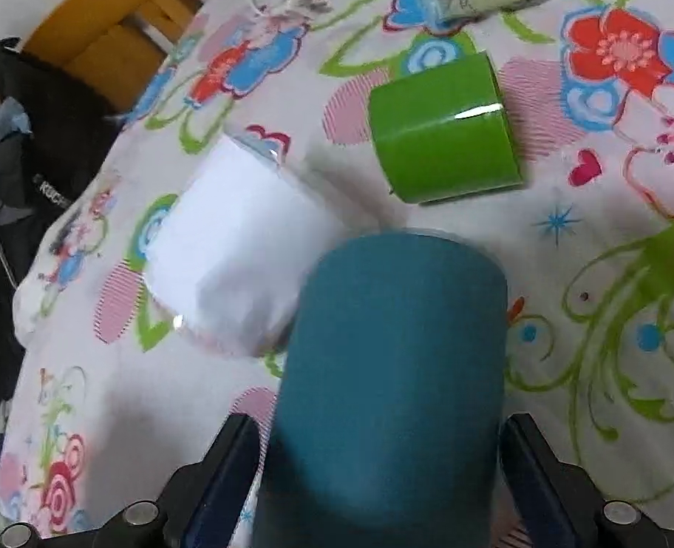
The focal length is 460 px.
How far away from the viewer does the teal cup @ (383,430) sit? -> Estimated at 9.4 centimetres.
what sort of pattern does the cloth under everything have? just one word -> floral
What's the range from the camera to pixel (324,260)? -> That's 12.9 centimetres.
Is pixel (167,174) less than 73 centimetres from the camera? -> Yes.
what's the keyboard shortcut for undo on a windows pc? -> ctrl + z
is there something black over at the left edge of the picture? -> yes, there's something black at the left edge.
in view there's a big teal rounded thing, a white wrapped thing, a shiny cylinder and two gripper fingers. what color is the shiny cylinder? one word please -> green
